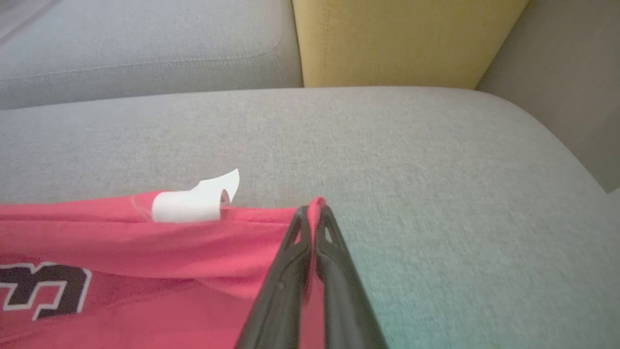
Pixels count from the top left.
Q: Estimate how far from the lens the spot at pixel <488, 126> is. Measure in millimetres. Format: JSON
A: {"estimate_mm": 253}
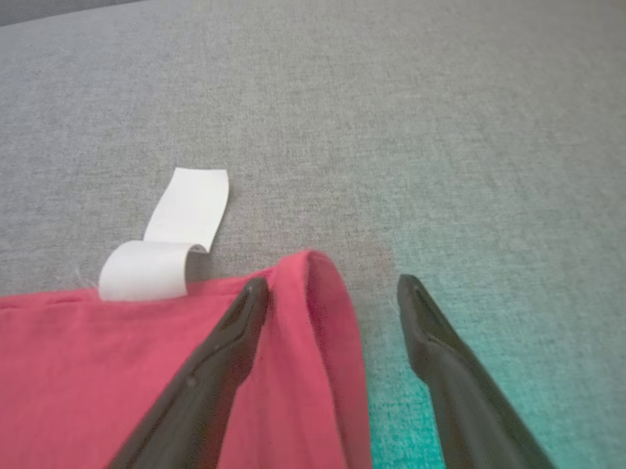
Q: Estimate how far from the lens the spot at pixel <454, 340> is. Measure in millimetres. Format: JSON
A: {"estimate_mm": 74}
